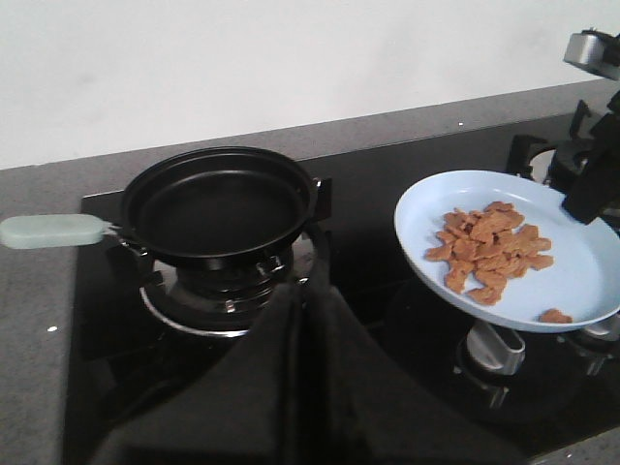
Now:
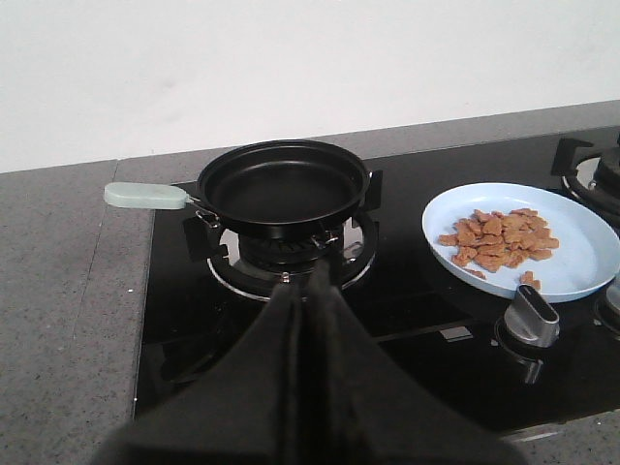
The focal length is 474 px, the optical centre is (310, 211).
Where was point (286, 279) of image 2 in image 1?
[230, 308]
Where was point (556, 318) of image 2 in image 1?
[522, 346]
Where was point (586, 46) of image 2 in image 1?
[535, 30]
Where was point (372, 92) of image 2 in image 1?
[319, 83]
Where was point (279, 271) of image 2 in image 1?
[223, 299]
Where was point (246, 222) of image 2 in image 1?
[179, 256]
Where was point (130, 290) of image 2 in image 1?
[51, 328]
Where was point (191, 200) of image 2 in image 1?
[110, 230]
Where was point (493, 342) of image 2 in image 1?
[456, 369]
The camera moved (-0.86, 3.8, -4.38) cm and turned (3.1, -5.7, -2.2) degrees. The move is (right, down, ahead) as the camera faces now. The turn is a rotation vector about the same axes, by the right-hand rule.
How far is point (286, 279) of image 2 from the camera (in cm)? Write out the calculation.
Same point in image 1: (230, 308)
Lens distortion: small
Corrected for the turn = (230, 308) rotated by (-3.1, 5.7, 2.2) degrees = (273, 331)
Disparity in y = 331 − 279 = 52 px
Pixels from centre = 331 − 211 = 120 px
Depth = (focal length × move down − pixels from centre × move ahead) ÷ disparity = (474 × 3.8 − 120 × (-4.38)) ÷ 52 = (1801.2 − (-525.6)) ÷ 52 = 2326.8 ÷ 52 = 44.7 cm
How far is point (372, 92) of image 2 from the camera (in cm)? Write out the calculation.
Same point in image 1: (319, 83)
Lens distortion: small
Corrected for the turn = (319, 83) rotated by (-3.1, 5.7, 2.2) degrees = (370, 111)
Disparity in y = 111 − 92 = 19 px
Pixels from centre = 111 − 211 = -100 px
Depth = (focal length × move down − pixels from centre × move ahead) ÷ disparity = (474 × 3.8 − (-100) × (-4.38)) ÷ 19 = (1801.2 − 438) ÷ 19 = 1363.2 ÷ 19 = 71.7 cm
